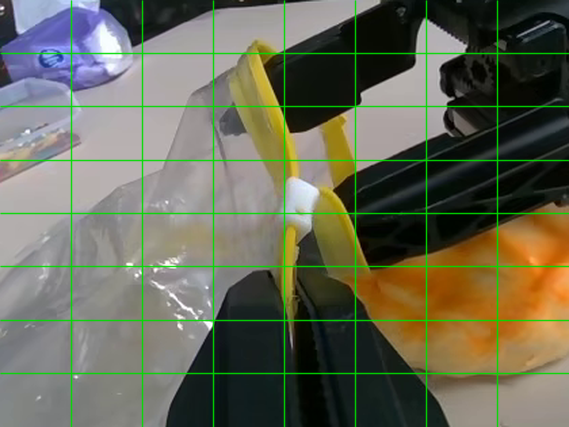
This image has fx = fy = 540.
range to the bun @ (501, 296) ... 154 mm
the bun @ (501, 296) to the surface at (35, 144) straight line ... 379 mm
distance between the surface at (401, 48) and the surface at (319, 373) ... 129 mm
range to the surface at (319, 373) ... 67 mm
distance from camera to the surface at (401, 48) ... 171 mm
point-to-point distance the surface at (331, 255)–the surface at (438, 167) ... 32 mm
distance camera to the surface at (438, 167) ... 129 mm
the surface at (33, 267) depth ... 246 mm
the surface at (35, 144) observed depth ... 418 mm
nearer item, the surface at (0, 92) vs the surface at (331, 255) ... the surface at (331, 255)
